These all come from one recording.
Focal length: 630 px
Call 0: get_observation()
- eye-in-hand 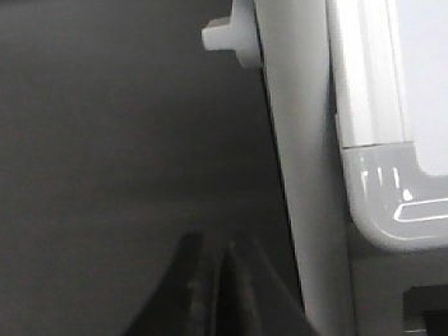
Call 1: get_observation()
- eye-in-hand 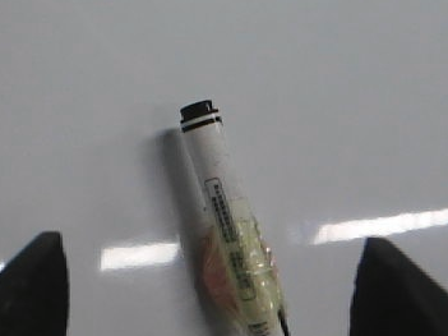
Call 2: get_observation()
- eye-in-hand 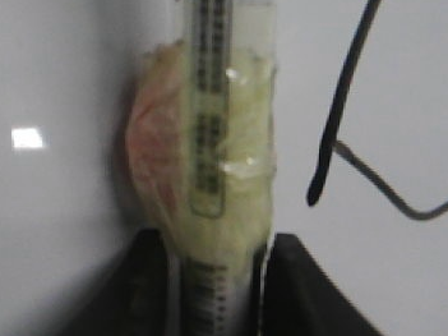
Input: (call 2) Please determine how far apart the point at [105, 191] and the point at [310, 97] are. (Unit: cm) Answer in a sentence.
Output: From the point at [105, 191] to the point at [310, 97] it is 4.8 cm.
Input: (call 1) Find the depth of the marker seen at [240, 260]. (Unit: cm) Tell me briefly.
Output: The depth at the marker seen at [240, 260] is 24.6 cm.
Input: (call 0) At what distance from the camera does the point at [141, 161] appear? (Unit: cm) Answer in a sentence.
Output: The estimated depth of the point at [141, 161] from the camera is 63.7 cm.
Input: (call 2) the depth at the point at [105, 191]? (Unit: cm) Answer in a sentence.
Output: The range from the camera to the point at [105, 191] is 11.9 cm.
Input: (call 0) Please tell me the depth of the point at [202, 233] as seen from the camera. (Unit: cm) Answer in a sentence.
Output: The estimated depth of the point at [202, 233] from the camera is 70.4 cm.
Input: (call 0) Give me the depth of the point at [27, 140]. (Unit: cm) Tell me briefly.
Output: The depth at the point at [27, 140] is 62.4 cm.
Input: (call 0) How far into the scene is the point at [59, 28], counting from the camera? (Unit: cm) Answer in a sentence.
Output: From the look of it, the point at [59, 28] is 53.2 cm from the camera.
